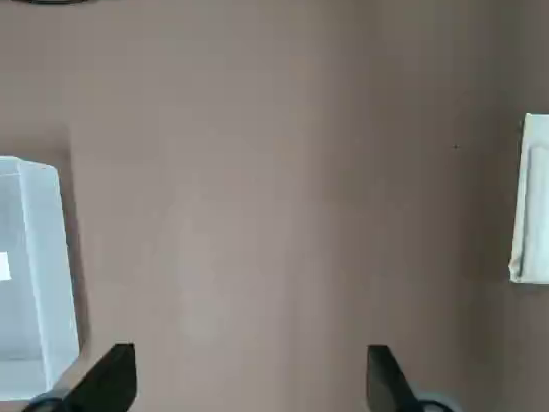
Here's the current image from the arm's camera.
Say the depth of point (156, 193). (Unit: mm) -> Depth: 599mm.
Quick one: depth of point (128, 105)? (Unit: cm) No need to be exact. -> Maybe 59cm.
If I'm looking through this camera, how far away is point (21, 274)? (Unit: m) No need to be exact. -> I'd estimate 0.61m.
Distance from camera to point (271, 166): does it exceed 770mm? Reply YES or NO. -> NO
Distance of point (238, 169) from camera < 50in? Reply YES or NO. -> YES
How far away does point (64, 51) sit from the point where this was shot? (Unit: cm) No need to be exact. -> 59cm, roughly.
